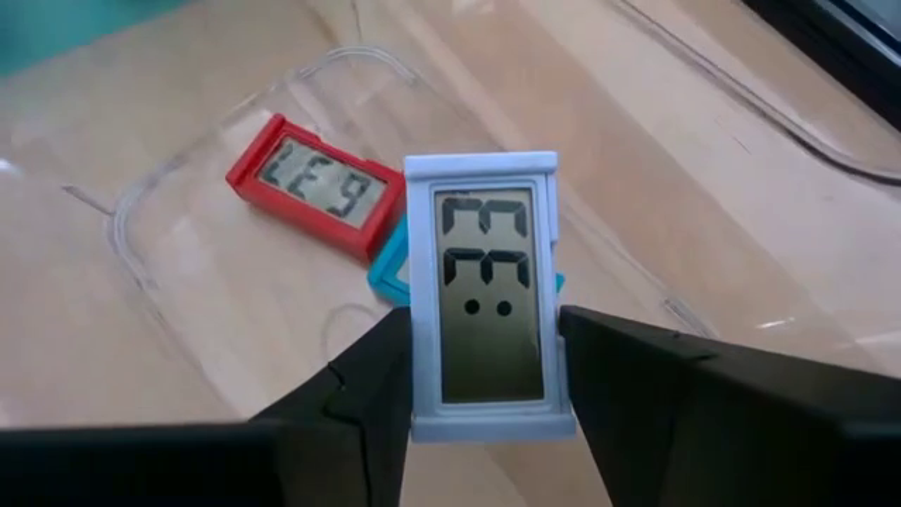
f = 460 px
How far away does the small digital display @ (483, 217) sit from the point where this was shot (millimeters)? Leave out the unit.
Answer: 103
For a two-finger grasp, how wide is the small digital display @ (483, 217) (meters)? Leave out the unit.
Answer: 0.021
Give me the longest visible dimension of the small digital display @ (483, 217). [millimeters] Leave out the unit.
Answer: 46
